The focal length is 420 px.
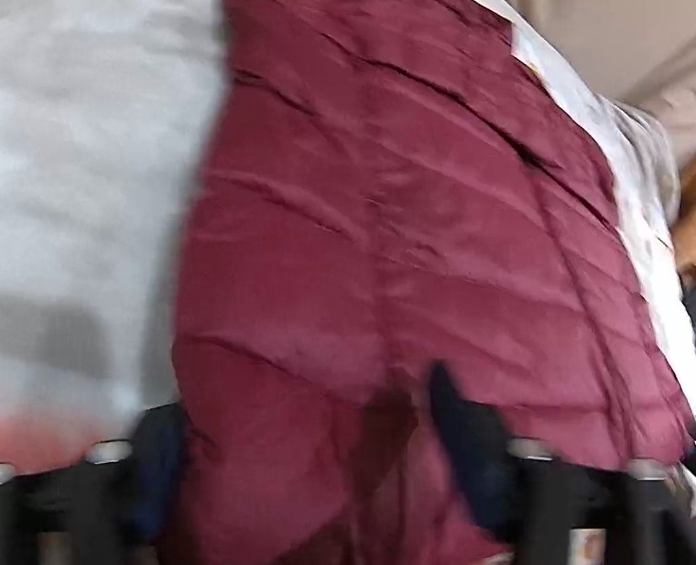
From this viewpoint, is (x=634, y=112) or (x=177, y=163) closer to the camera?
(x=177, y=163)

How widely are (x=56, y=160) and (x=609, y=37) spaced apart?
0.95m

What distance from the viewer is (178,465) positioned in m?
0.09

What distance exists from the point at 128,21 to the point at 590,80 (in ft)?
3.12

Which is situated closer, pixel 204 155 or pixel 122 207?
pixel 122 207

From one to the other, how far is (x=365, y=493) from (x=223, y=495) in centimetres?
4.1

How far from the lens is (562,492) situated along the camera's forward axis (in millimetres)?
63

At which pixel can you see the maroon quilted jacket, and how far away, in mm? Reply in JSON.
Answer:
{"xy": [389, 238], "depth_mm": 180}

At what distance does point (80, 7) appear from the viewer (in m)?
0.16

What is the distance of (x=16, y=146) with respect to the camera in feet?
0.39

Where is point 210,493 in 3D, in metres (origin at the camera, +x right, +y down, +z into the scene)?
(-0.032, 0.051, 0.087)

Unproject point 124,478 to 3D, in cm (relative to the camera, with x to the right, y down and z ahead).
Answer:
(-4.4, 4.0, 6.9)

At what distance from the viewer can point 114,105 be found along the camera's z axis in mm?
154

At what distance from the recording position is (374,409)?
12.8cm

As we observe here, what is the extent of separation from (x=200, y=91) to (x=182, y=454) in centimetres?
17.4

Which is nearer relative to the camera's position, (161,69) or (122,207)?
(122,207)

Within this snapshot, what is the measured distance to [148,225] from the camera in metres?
0.14

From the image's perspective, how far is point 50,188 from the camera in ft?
0.41
